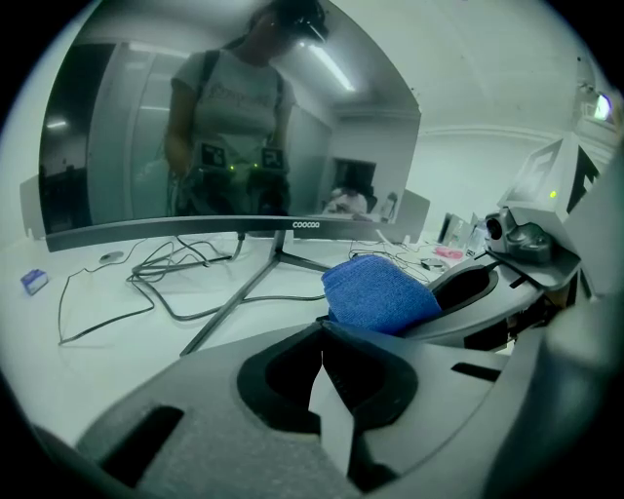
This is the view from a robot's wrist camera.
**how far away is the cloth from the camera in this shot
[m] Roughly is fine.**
0.11m.

